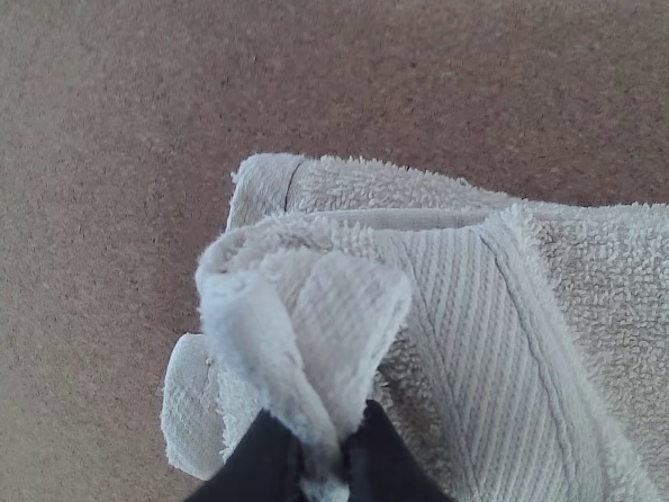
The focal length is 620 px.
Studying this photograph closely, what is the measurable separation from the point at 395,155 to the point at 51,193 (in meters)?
0.113

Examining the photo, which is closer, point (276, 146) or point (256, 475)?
point (256, 475)

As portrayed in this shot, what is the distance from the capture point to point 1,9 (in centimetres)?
19.4

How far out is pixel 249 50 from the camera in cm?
17.2

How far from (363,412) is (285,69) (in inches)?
4.50

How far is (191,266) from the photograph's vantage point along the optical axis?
176mm

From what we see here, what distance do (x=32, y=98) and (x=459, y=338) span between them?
170mm

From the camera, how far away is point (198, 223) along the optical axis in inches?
6.90

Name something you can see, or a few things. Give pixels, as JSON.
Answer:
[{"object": "towel", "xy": [497, 322]}]

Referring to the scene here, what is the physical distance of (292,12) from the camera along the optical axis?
0.169m

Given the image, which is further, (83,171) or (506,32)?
(83,171)

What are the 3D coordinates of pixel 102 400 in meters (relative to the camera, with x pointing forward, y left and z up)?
(0.184, 0.075, -0.048)

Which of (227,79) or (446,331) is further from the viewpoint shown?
(227,79)

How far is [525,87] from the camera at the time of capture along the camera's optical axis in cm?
15.6

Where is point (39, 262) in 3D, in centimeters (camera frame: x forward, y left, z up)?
(18.8, 10.0, -0.3)

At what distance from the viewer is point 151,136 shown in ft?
0.585

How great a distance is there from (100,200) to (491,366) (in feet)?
0.438

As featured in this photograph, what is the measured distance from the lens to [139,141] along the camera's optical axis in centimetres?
17.9
